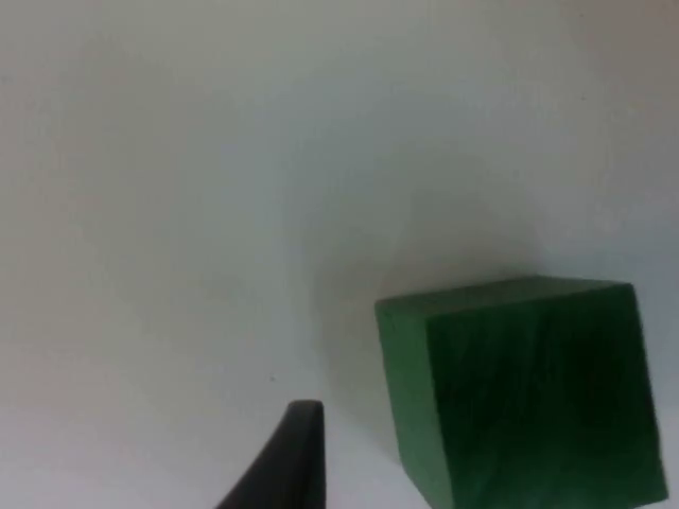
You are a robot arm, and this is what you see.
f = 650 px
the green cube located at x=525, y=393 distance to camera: 14 centimetres
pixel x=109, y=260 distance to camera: 17 centimetres
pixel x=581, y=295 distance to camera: 14 centimetres
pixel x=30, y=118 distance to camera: 17 centimetres
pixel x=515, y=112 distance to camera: 19 centimetres
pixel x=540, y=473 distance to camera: 14 centimetres
